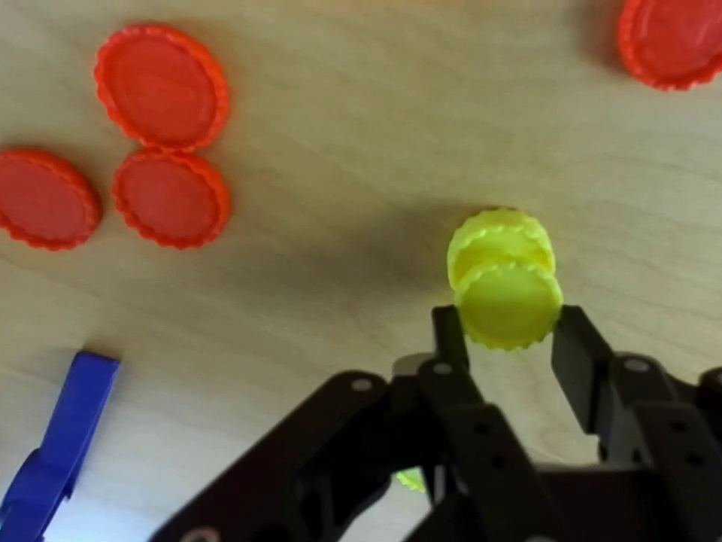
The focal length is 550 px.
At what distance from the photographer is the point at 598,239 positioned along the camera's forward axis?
0.549ft

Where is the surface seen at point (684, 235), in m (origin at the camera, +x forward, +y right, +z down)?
(0.164, 0.101, -0.011)

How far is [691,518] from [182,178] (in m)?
0.143

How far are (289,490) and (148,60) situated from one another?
0.110m

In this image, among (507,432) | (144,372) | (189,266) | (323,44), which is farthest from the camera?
(144,372)

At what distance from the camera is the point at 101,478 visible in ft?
0.882

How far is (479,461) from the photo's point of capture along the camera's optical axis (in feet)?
0.284

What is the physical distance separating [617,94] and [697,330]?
0.319ft

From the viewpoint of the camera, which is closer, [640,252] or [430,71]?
[430,71]

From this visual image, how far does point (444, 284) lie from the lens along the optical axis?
18.4 cm

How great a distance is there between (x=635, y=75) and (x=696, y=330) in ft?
0.338

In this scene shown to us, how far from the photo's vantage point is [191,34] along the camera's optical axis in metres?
0.142

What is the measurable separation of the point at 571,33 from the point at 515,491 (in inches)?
4.32

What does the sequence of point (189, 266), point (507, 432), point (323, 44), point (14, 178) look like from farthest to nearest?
point (189, 266), point (14, 178), point (323, 44), point (507, 432)

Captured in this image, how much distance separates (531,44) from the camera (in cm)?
13.5

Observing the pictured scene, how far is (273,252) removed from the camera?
0.182m

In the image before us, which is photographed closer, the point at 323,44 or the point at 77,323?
the point at 323,44

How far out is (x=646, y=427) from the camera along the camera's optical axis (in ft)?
0.304

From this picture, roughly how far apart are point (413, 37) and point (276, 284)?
0.092m

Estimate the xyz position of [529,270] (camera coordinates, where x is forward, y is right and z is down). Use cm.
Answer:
(14.7, 4.6, 0.0)

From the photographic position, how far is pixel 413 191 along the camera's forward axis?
16.3 centimetres

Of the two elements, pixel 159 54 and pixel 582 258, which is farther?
pixel 582 258

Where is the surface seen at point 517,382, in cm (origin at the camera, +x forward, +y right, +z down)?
(21.0, 6.1, 4.3)
